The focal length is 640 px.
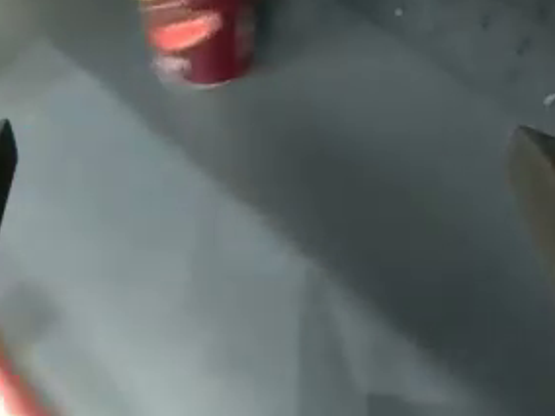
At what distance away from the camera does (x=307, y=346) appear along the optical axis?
0.312 m

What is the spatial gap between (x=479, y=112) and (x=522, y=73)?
0.036 m

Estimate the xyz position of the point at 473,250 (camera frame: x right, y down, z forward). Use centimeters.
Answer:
(9.7, 2.1, 33.4)

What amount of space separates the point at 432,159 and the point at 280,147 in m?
0.083

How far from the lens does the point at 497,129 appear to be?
36.2 cm

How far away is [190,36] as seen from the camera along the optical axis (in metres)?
0.342

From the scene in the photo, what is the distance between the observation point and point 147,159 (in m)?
0.361

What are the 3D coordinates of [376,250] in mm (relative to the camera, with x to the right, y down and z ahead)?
(49, 21, 335)

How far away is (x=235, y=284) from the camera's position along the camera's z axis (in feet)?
1.072

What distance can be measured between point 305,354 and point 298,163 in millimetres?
105

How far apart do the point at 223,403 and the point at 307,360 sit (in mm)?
44

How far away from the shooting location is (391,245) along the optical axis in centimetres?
33.6

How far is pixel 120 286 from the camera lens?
0.326 m

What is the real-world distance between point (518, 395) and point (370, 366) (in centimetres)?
6.6

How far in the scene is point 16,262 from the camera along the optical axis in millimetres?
331

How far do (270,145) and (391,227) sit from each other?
0.081m

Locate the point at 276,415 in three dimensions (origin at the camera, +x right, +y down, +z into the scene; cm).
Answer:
(-0.1, 9.3, 29.7)

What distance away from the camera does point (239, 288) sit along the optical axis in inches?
12.82
